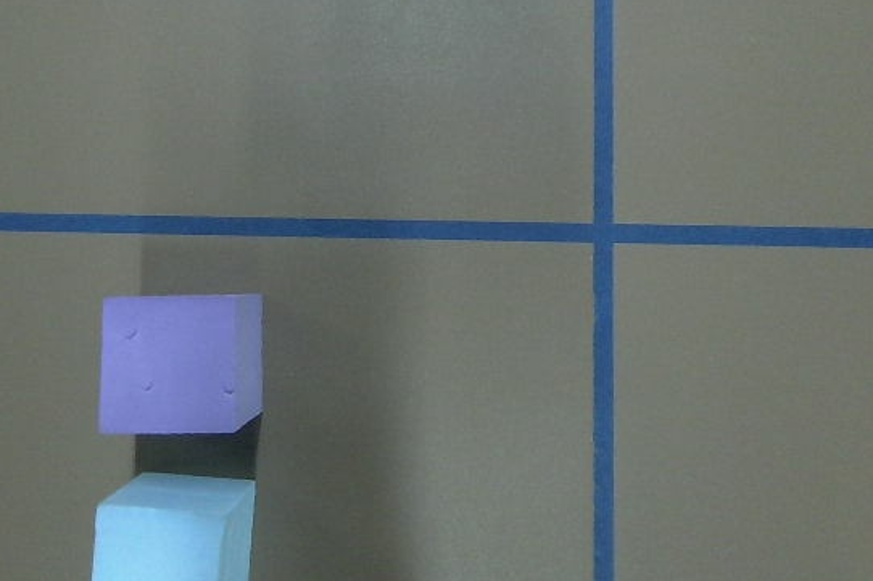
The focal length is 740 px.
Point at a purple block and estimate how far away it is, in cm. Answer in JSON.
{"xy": [182, 356], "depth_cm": 33.3}
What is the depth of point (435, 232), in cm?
39.4
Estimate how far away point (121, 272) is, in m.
0.40
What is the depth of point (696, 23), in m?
0.40
